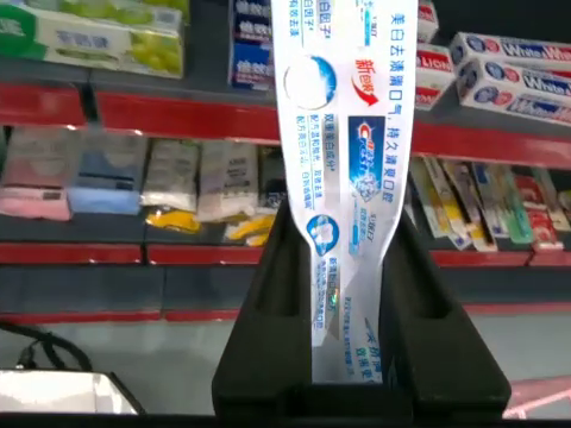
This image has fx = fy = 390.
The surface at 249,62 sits 14 inches from the camera.
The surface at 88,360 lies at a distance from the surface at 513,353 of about 52 inches.
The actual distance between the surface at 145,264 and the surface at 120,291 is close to 14 inches.
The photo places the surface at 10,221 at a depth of 28 inches.
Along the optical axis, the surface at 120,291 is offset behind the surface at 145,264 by 12 inches.
